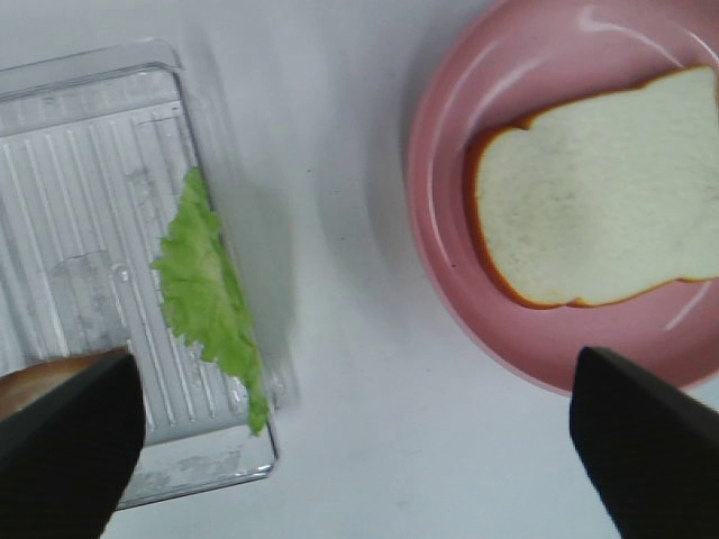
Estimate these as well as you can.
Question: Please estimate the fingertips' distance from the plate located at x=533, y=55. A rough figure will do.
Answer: It measures 23 cm.

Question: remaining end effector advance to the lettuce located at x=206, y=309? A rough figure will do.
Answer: Around 15 cm to go.

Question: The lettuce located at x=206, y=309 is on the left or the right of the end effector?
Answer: Easy: left.

